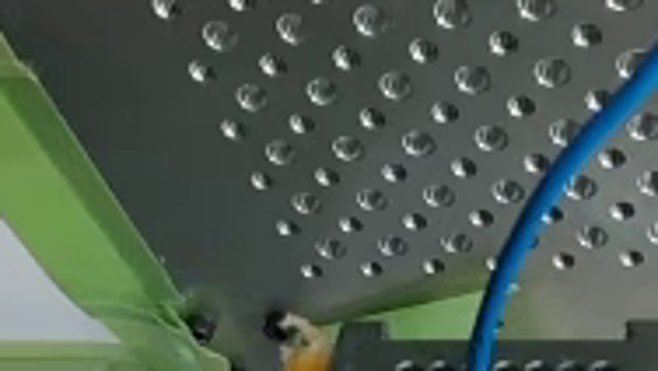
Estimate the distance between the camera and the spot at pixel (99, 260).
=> 14.0 in
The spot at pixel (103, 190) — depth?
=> 12.9 in
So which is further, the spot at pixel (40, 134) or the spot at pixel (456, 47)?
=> the spot at pixel (40, 134)
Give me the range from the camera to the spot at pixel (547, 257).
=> 11.9 in
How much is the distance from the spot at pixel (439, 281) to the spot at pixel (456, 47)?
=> 3.7 in
